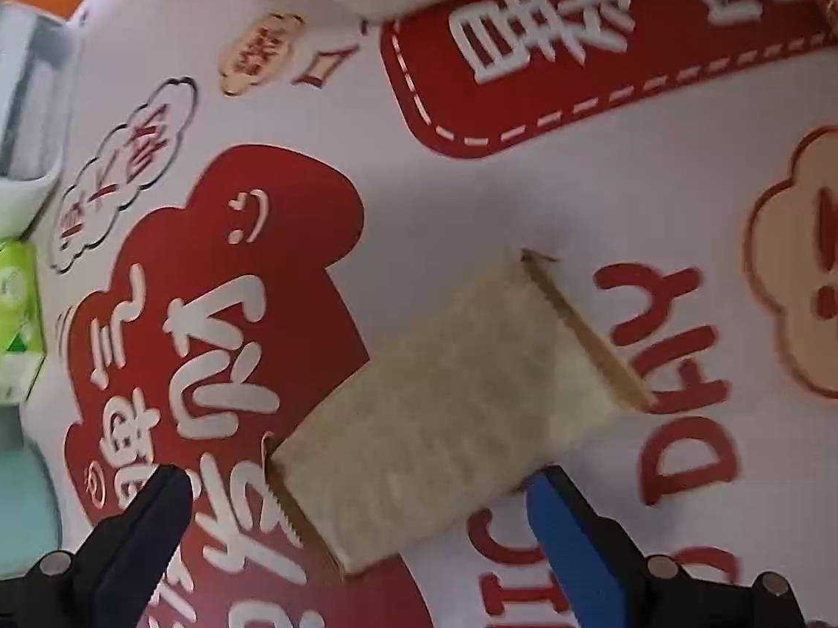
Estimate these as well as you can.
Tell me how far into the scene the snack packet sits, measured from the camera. 12.0 centimeters
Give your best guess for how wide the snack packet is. 5.4 centimeters
